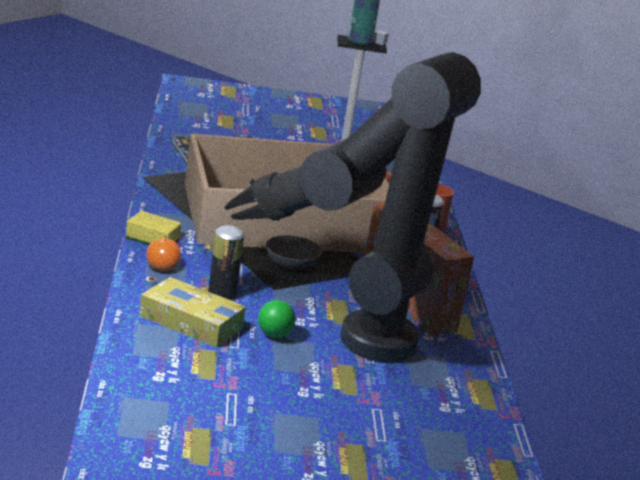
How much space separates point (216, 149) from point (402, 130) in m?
0.78

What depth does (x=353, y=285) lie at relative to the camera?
7.107 feet

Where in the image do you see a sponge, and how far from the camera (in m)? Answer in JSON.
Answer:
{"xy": [151, 228], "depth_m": 2.445}

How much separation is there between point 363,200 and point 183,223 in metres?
0.38

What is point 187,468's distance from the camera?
1821mm

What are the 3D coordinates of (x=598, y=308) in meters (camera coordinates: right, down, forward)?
(1.023, 0.252, 4.574)

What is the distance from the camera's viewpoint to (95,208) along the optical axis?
15.439 feet

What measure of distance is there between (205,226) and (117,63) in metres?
4.00

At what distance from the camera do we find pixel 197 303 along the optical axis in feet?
7.17

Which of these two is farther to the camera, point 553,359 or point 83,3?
point 83,3

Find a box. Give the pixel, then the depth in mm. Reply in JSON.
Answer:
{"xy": [192, 311], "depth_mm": 2156}

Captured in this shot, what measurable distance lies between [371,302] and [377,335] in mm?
72

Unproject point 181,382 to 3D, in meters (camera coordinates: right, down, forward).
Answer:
(-0.226, 0.232, 2.029)

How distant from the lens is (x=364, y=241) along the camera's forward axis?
2566 millimetres

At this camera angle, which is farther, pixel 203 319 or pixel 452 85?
pixel 203 319

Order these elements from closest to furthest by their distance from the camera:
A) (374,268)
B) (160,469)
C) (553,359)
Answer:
1. (160,469)
2. (374,268)
3. (553,359)

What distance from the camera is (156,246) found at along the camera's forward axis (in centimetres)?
234.2

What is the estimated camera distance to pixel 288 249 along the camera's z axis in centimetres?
250.6

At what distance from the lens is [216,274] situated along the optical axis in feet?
7.47
